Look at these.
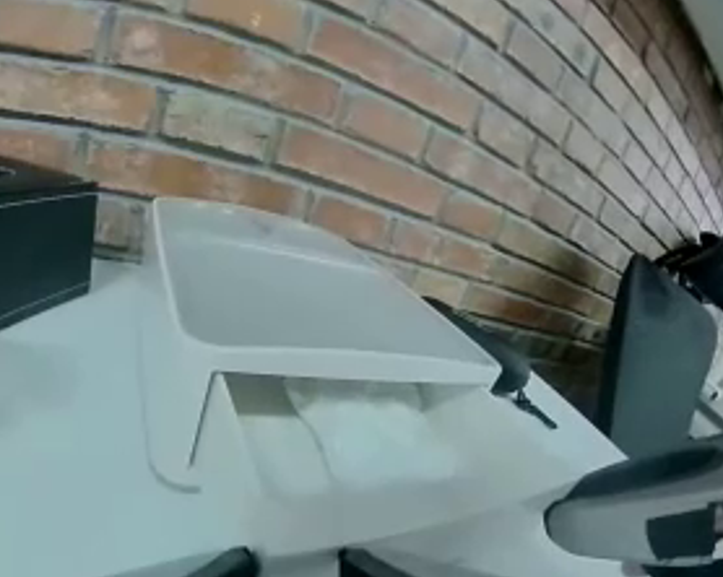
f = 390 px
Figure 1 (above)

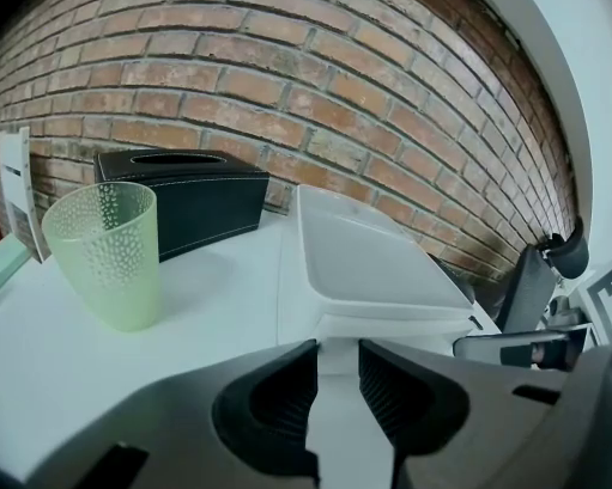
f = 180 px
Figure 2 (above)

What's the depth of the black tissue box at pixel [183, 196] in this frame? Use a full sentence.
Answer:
In this image, the depth of the black tissue box at pixel [183, 196] is roughly 16 cm.
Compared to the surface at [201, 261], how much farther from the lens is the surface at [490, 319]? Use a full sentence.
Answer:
Relative to the camera, the surface at [490, 319] is deeper than the surface at [201, 261] by 8 cm.
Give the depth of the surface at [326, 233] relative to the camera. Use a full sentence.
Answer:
The surface at [326, 233] lies at roughly 17 cm from the camera.
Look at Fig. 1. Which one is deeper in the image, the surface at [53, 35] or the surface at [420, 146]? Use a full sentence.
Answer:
Measured from the camera, the farther of the surface at [420, 146] and the surface at [53, 35] is the surface at [420, 146].
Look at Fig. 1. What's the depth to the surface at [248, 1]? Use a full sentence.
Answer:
The distance from the camera to the surface at [248, 1] is 33 cm.
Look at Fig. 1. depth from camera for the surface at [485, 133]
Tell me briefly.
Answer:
The surface at [485, 133] is at a depth of 52 cm.
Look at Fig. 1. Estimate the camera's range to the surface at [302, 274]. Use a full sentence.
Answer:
The camera is separated from the surface at [302, 274] by 26 cm.
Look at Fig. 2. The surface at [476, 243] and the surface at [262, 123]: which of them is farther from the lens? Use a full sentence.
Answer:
Looking at the surface at [476, 243] and the surface at [262, 123], the one further back is the surface at [476, 243].
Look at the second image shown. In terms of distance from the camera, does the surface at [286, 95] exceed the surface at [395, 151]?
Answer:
no
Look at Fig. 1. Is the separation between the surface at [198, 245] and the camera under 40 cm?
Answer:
yes
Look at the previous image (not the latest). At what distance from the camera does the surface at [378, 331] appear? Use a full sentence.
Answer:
The estimated depth of the surface at [378, 331] from the camera is 21 cm.
